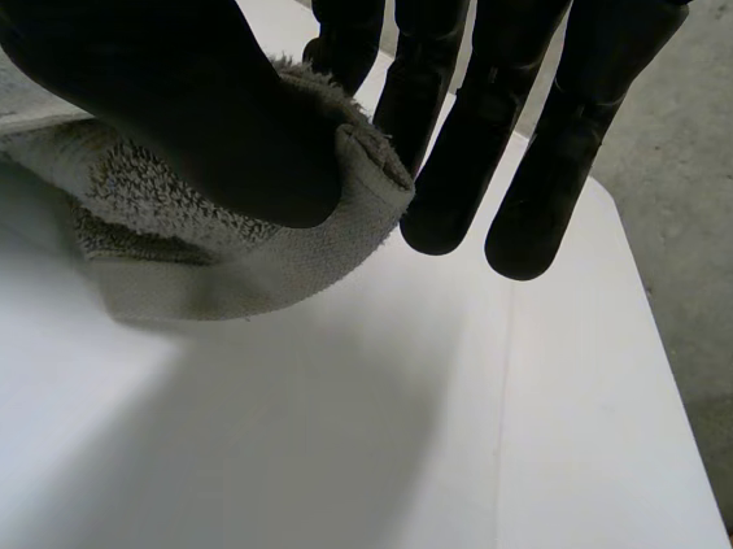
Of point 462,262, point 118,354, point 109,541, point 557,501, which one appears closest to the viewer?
point 109,541

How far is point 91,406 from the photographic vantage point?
145 millimetres

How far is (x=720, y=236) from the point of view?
0.648 metres

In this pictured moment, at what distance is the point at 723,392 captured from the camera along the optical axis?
0.760m

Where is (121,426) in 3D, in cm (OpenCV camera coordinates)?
(-7.0, 4.4, 14.5)

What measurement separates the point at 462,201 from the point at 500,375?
147 mm

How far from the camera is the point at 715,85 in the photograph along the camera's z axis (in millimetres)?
565

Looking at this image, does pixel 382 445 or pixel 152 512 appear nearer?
pixel 152 512

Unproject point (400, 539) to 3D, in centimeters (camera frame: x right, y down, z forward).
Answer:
(1.1, 8.4, 16.4)

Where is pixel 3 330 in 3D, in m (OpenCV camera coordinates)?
(-0.107, 0.016, 0.148)

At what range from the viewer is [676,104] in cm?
58.4

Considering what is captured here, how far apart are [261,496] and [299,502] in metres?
0.012

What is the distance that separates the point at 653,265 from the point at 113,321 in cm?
70.2

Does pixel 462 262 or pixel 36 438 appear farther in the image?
pixel 462 262

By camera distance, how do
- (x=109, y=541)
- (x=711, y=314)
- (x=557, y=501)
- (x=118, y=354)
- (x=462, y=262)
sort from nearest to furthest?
(x=109, y=541)
(x=118, y=354)
(x=557, y=501)
(x=462, y=262)
(x=711, y=314)

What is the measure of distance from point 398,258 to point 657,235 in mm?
529

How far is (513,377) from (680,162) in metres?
0.505

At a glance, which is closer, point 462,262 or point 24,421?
point 24,421

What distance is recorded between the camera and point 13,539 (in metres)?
0.116

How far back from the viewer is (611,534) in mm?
214

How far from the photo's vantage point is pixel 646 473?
259mm

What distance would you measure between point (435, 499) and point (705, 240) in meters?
0.638

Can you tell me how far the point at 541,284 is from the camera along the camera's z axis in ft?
1.146
